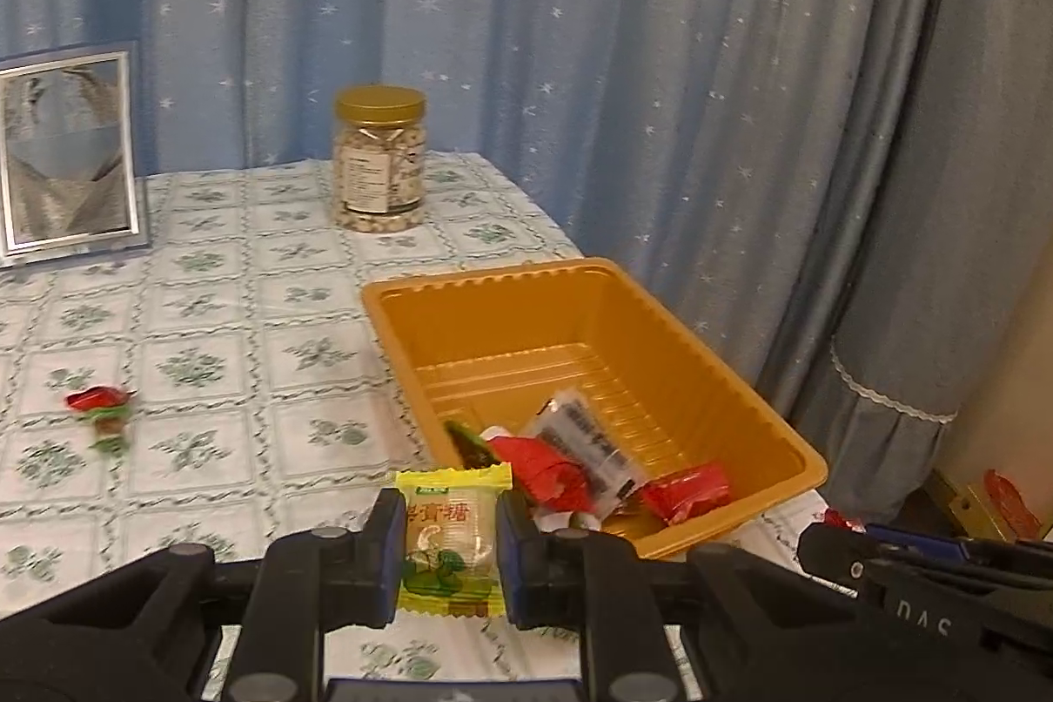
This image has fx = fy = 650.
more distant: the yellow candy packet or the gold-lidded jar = the gold-lidded jar
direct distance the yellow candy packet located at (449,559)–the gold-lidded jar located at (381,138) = 55.6 cm
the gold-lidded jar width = 9.4 cm
